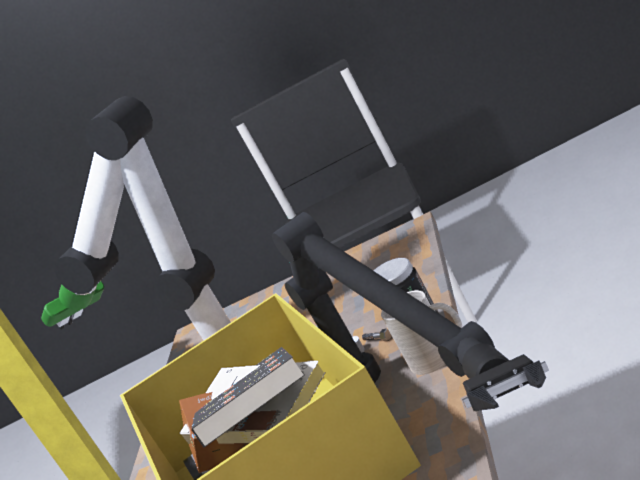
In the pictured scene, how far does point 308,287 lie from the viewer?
1.544 metres

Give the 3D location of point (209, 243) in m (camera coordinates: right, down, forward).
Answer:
(-0.451, 0.014, 4.120)

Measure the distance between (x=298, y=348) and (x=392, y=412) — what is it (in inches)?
9.85

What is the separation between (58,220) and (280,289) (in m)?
2.128

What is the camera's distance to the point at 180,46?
12.599ft

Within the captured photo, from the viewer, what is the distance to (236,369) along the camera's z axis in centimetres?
154.4

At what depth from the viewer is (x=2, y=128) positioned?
3907 mm

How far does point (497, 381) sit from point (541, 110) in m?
2.979

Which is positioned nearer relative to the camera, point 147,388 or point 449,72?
point 147,388

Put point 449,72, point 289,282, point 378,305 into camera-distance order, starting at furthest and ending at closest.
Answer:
point 449,72 > point 289,282 > point 378,305

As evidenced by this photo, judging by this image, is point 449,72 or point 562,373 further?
point 449,72

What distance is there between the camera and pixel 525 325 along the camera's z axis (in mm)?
2986

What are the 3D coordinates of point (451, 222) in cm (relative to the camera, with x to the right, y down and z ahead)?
(51.1, -6.8, 392.0)

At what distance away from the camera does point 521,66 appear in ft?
12.945

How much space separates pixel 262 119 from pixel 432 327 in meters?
2.010

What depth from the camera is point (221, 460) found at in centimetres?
147.1

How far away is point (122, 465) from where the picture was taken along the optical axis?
3479mm
